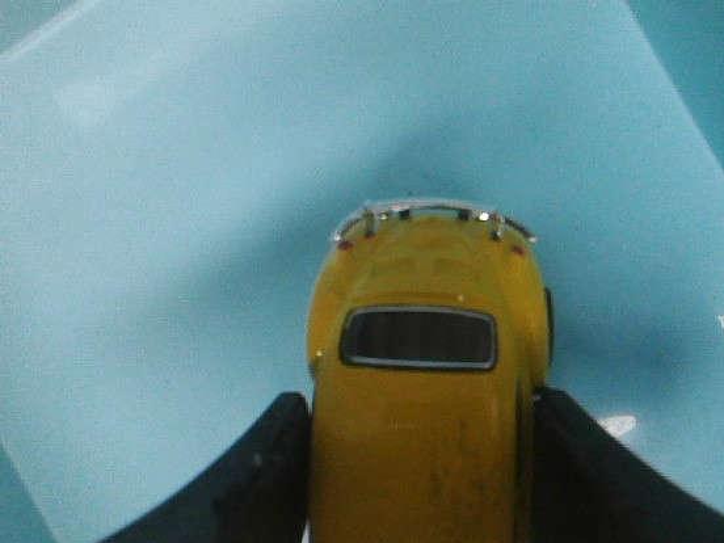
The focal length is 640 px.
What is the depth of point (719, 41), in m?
0.155
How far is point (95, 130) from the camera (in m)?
0.188
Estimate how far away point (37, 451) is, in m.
0.192
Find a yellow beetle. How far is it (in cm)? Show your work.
Location: (429, 340)
Endpoints: (313, 414), (531, 415)
Apparent size = √((531 - 313)² + (415 - 414)²) = 218 px
Real size ≈ 3.7 cm
Distance from the camera = focal length · real size / apparent size = 640 · 3.7 / 218 = 10.9 cm
